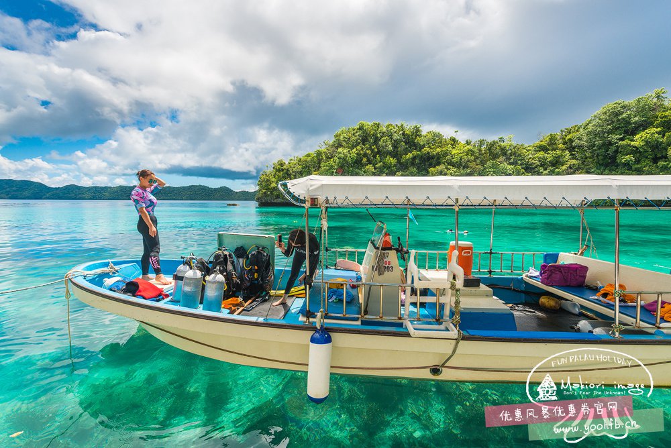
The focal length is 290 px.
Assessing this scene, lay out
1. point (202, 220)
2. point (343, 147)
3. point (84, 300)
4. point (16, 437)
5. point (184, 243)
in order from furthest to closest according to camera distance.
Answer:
point (343, 147)
point (202, 220)
point (184, 243)
point (84, 300)
point (16, 437)

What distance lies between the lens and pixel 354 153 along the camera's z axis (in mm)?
55844

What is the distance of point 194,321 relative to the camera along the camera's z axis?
3707 millimetres

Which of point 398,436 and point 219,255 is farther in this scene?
point 219,255

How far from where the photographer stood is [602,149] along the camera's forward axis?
45.0m

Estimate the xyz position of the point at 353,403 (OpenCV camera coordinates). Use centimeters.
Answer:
(25, 241, 385)

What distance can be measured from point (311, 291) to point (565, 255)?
554 centimetres

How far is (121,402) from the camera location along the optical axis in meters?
3.93

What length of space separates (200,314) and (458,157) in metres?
53.9

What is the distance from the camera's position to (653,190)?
3.02m

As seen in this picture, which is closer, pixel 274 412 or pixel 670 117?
pixel 274 412

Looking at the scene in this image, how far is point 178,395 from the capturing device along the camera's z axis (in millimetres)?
4027

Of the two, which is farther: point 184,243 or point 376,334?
point 184,243

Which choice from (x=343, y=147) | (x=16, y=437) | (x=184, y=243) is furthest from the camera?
(x=343, y=147)

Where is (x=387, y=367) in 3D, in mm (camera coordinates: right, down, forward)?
(661, 1821, 3639)

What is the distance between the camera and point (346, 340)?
135 inches

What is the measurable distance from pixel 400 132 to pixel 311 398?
61232 mm

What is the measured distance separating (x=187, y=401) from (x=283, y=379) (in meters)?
1.31

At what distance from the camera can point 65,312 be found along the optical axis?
6957mm

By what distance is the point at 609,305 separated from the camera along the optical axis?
13.8ft

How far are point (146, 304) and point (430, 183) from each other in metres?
4.03

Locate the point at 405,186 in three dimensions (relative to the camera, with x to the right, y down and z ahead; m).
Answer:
(0.81, -0.44, 3.30)

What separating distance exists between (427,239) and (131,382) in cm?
1703
